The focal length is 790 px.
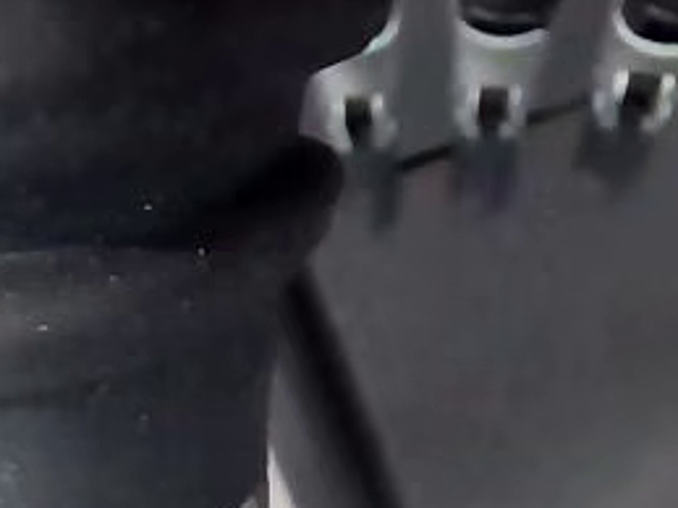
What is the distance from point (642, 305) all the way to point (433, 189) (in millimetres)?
126

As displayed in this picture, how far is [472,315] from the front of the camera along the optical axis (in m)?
0.291

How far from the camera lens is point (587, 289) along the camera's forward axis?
32.4cm

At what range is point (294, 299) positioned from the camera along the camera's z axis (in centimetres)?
25.4

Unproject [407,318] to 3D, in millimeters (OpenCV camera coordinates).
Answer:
(24, 22, 275)

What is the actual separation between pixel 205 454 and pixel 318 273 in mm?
193

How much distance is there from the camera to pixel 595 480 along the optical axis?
31.8 centimetres

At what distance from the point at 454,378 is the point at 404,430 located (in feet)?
0.092

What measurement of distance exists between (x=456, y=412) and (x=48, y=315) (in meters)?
0.244

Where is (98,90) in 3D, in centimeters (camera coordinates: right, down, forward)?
(-1.3, -0.9, 4.6)

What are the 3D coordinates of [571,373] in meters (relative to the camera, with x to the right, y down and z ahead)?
(0.096, 0.049, 0.316)

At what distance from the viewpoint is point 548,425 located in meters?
0.307

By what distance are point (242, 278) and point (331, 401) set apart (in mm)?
200

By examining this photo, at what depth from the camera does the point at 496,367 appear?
0.968 feet

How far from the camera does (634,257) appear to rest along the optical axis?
342mm

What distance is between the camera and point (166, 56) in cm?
4.8

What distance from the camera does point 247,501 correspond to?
7.5 centimetres

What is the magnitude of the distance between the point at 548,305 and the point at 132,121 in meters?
0.282
